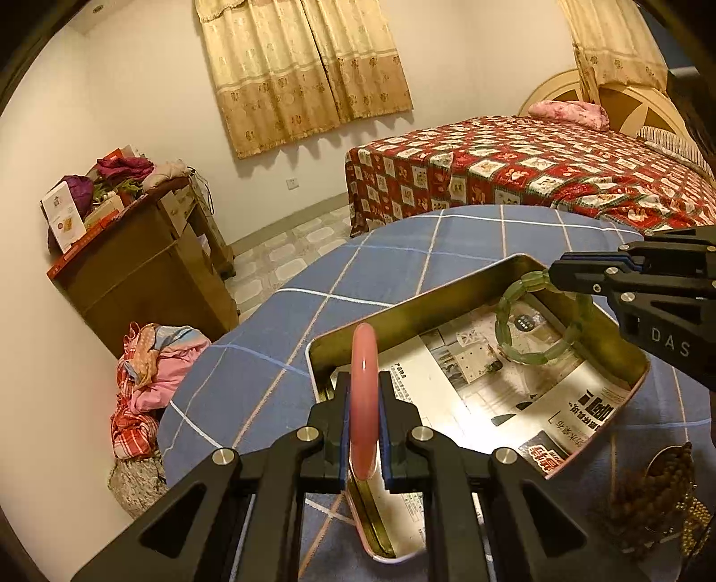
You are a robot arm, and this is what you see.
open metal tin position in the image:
<448, 291>
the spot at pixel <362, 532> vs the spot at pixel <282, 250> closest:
The spot at pixel <362, 532>.
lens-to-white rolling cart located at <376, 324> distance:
No white rolling cart in this image.
